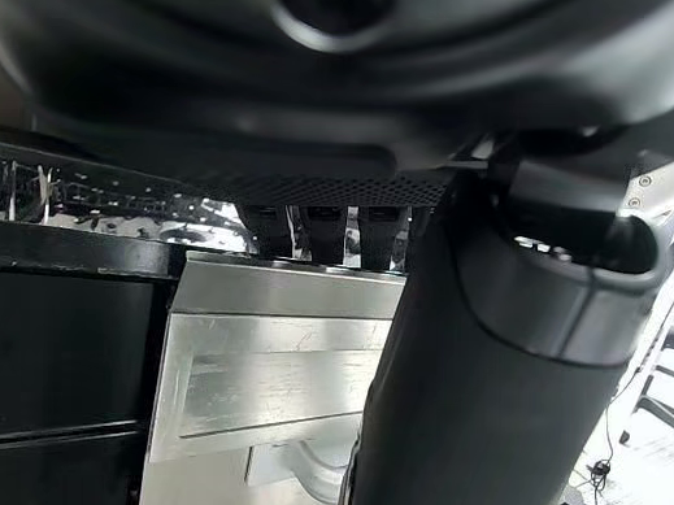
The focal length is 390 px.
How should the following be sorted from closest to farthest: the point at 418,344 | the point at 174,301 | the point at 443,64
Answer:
1. the point at 443,64
2. the point at 418,344
3. the point at 174,301

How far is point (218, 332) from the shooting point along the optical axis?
0.690 ft

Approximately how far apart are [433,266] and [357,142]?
25 mm

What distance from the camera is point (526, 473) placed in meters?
0.066

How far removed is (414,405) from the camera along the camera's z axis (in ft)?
0.232

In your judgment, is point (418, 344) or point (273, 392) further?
point (273, 392)

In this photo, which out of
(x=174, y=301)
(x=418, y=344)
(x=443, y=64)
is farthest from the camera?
(x=174, y=301)

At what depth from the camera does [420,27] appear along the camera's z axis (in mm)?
45

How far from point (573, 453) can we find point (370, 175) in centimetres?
6.0

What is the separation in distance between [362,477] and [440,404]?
3.1 centimetres

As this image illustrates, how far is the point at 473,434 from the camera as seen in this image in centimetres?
6.5

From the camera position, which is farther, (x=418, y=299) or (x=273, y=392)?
(x=273, y=392)

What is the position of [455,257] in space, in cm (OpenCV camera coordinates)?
(1.9, 0.1, 6.2)

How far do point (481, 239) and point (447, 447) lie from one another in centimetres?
3.8

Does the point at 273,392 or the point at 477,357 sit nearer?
the point at 477,357

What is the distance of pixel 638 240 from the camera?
0.057 metres

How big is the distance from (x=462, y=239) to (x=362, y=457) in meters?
0.054

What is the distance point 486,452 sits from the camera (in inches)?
2.60

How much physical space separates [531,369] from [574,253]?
0.020 m

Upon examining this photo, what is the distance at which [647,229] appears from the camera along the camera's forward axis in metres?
0.058

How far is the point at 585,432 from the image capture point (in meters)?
0.064

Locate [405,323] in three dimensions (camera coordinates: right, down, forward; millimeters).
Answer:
(13, 14, 75)

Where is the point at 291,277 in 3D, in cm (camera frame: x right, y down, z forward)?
(-2.3, 1.3, 20.6)
